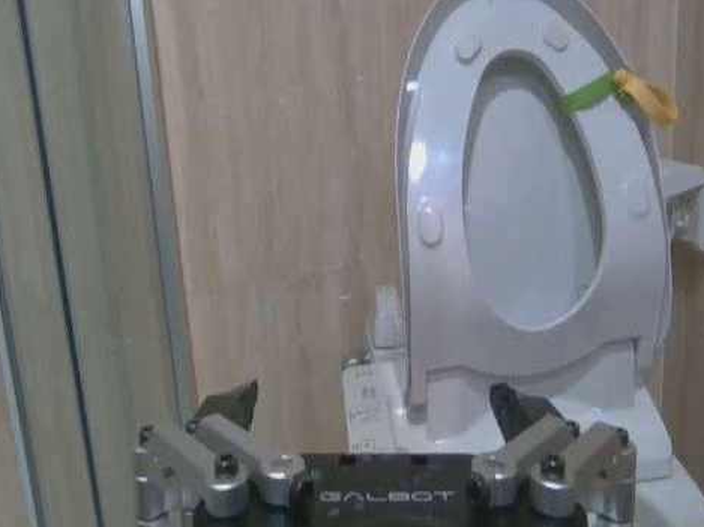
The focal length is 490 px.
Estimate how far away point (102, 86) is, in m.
0.884
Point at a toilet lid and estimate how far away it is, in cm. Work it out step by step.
Pixel: (536, 269)
Edges: (397, 187), (657, 172)
Apparent span = sqrt((657 - 397)^2 + (187 - 172)^2) = 260 px
True span: about 37.1 cm
Distance = focal length * true span / apparent span = 490 * 37.1 / 260 = 69.9 cm
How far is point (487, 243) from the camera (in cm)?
74.5
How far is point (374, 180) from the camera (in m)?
1.022
